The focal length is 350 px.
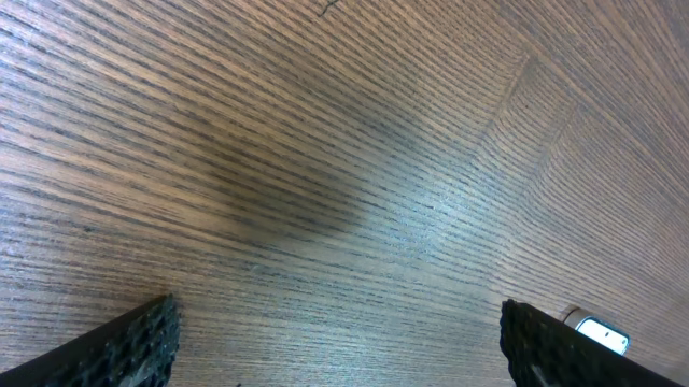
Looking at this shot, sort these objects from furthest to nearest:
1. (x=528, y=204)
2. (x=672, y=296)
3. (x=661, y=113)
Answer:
(x=672, y=296) → (x=661, y=113) → (x=528, y=204)

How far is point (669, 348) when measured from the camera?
288 millimetres

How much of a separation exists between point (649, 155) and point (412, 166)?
5.92 inches

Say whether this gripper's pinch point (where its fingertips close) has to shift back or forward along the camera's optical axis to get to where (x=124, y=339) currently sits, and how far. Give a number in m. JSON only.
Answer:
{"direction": "back", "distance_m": 0.021}

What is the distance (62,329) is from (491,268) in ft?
0.50

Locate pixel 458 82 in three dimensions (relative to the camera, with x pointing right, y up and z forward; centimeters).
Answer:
(3.8, 3.8, 11.6)

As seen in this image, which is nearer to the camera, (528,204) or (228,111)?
(228,111)

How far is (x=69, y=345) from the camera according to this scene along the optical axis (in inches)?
2.58

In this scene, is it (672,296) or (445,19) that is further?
(672,296)

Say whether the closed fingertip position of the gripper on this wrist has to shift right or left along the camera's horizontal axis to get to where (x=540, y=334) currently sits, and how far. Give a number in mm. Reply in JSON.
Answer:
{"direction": "right", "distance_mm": 46}

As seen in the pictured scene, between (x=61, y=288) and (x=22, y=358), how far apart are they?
21mm

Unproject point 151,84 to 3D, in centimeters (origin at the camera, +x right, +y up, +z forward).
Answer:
(-4.5, 2.6, 8.0)

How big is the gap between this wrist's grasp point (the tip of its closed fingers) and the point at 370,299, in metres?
0.04

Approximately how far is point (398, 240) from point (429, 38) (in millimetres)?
68

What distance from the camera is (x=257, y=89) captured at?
0.09 meters

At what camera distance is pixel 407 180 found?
0.12m

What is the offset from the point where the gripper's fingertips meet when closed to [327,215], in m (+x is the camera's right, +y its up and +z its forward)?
(-0.005, 0.027, 0.016)

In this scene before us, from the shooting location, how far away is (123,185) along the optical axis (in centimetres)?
8.4

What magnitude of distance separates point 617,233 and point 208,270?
0.694 ft

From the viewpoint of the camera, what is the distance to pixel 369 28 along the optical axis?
98mm

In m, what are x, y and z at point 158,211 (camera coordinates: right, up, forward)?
(-0.048, -0.004, 0.090)

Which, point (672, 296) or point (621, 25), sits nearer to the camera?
point (621, 25)

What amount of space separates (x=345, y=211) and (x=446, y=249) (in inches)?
1.98

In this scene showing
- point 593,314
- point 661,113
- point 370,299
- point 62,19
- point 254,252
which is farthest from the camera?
point 593,314

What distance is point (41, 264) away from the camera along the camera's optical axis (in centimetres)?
8.2

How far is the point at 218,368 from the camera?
0.11 m

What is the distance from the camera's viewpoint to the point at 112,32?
0.245 feet
